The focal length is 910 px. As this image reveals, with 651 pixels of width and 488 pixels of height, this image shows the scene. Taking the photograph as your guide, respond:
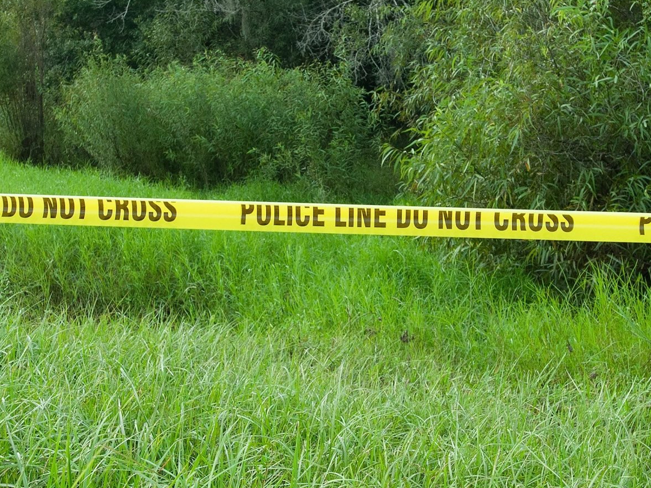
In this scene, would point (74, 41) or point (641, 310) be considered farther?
point (74, 41)

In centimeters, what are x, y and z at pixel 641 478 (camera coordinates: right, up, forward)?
(103, -76, 307)

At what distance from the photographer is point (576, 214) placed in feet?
14.9

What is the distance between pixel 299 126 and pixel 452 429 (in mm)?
10277

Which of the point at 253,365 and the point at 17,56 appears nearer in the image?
the point at 253,365

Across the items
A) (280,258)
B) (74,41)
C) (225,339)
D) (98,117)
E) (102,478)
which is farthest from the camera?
(74,41)

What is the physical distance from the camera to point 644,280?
21.3 feet

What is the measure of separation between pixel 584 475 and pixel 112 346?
2120 mm

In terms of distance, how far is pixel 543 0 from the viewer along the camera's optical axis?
7.20 meters

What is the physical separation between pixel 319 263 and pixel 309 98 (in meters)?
7.09

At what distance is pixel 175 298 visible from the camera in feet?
22.4

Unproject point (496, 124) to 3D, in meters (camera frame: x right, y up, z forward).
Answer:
(1.21, 0.85, 6.48)

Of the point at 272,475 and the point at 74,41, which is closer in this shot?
the point at 272,475

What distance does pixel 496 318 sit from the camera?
18.7 feet

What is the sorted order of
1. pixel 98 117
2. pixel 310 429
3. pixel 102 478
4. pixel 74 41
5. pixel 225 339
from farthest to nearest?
pixel 74 41, pixel 98 117, pixel 225 339, pixel 310 429, pixel 102 478

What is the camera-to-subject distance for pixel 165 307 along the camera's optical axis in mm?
6788

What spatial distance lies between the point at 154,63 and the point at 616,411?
1626 centimetres

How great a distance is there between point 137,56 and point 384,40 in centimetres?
709

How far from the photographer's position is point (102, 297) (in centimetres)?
679

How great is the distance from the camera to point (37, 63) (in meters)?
16.2

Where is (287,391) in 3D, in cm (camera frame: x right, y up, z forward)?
(-15, -57, 357)

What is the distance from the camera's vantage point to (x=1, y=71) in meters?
15.9

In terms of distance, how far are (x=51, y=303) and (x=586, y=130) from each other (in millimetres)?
4079
